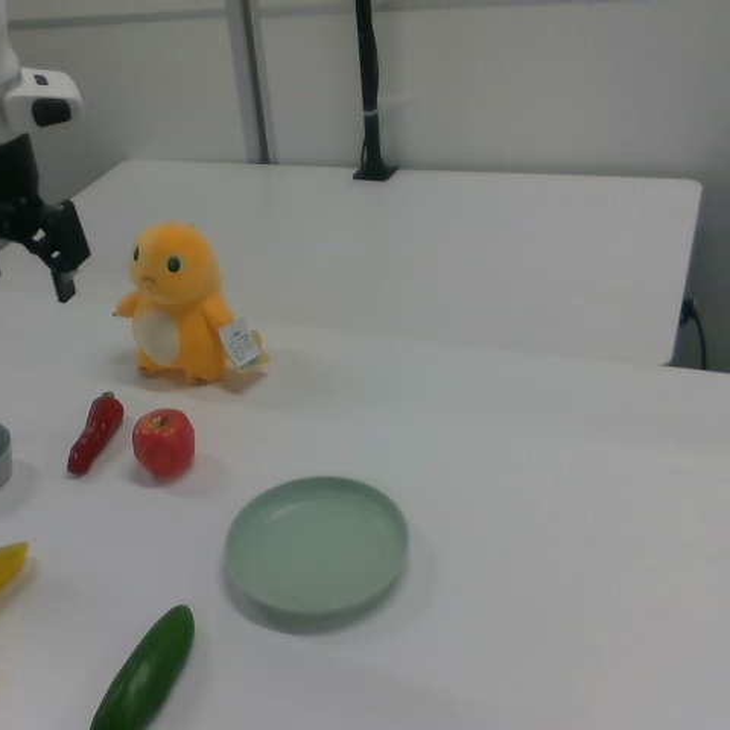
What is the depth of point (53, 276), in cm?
86.8
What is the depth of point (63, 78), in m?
0.81
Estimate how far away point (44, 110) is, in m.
0.78
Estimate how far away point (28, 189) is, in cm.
82.1
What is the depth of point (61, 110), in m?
0.79
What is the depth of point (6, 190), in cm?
80.7
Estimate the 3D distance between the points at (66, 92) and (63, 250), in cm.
13.9
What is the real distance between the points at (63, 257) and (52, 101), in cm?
14.1
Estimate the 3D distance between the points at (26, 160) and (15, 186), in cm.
2.5
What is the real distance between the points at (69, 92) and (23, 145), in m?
0.06
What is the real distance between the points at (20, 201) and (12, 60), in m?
0.12
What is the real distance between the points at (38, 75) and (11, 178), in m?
0.09
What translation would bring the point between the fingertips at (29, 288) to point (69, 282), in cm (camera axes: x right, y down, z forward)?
4.6, -0.3, -3.8
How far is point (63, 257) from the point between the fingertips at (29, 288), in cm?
8.7
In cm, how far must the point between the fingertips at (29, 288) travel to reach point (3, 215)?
9.2
